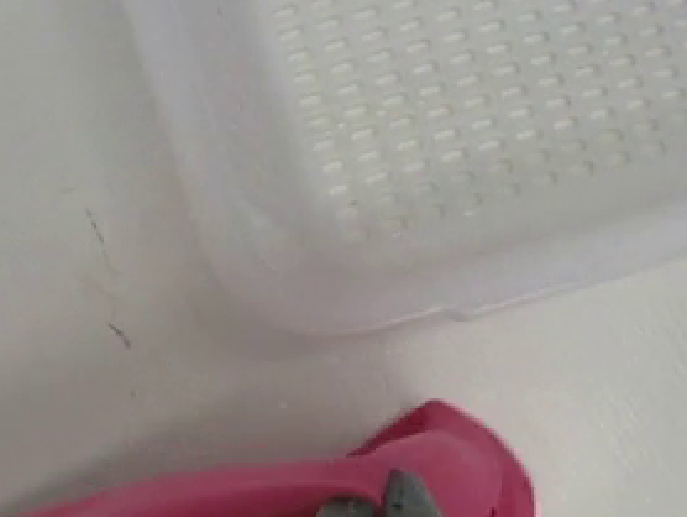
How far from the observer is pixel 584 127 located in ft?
1.282

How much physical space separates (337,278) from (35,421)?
0.126m

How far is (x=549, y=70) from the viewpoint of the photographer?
0.396 metres

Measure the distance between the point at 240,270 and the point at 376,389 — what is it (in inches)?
4.55

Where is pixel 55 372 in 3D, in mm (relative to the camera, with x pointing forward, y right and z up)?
(368, -109, -44)

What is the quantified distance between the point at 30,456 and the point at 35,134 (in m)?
0.124

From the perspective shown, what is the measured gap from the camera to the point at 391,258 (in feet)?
1.246

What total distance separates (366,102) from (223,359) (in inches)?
4.57

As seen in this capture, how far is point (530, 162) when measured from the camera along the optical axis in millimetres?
389

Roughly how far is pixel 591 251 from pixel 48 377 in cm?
20.9

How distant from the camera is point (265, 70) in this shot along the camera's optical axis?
1.295 feet

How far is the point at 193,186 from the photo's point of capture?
0.913 feet

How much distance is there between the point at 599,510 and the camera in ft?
1.190

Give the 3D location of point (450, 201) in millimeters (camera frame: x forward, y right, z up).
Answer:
(384, 43, 22)

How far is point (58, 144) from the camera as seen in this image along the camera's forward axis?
386 mm

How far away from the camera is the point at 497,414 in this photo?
1.213 feet

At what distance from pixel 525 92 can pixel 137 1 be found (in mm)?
166

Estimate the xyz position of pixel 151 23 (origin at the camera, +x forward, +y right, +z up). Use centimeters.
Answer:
(29.6, -5.6, 6.8)
